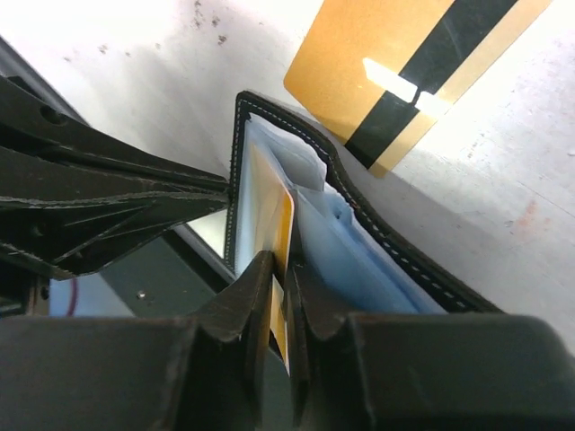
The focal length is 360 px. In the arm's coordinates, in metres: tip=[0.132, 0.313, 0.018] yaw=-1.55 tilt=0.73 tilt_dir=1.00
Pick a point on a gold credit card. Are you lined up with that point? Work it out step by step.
Gold credit card: pixel (277, 211)
Where the gripper would land, going straight down: (304, 239)
Offset right in the picture ≈ -0.006 m
Offset up in the picture ≈ 0.018 m
Picture right, in the arm's axes = (cos(yaw), sin(yaw)) = (cos(-1.55), sin(-1.55)) = (0.021, -1.000)
Picture up, in the arm's axes = (-sin(yaw), cos(yaw)) = (1.000, 0.021)
Move = offset right × picture right + offset up × picture up = -0.006 × (0.021, -1.000) + 0.018 × (1.000, 0.021) = (0.018, 0.006) m
Goal = tip + move = (0.132, 0.313) + (0.018, 0.006) = (0.150, 0.319) m
Length of the move = √(0.018² + 0.006²) = 0.019 m
Lined up (within 0.02 m)? 0.019 < 0.02, so yes
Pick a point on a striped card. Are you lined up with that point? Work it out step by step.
Striped card: pixel (404, 72)
Where the gripper would land, going straight down: (304, 239)
Offset right in the picture ≈ 0.035 m
Offset up in the picture ≈ 0.074 m
Picture right, in the arm's axes = (cos(yaw), sin(yaw)) = (cos(-1.55), sin(-1.55)) = (0.021, -1.000)
Picture up, in the arm's axes = (-sin(yaw), cos(yaw)) = (1.000, 0.021)
Move = offset right × picture right + offset up × picture up = 0.035 × (0.021, -1.000) + 0.074 × (1.000, 0.021) = (0.075, -0.033) m
Goal = tip + move = (0.132, 0.313) + (0.075, -0.033) = (0.207, 0.280) m
Length of the move = √(0.075² + (-0.033)²) = 0.082 m
Lined up (within 0.02 m)? 0.082 ≥ 0.02, so no
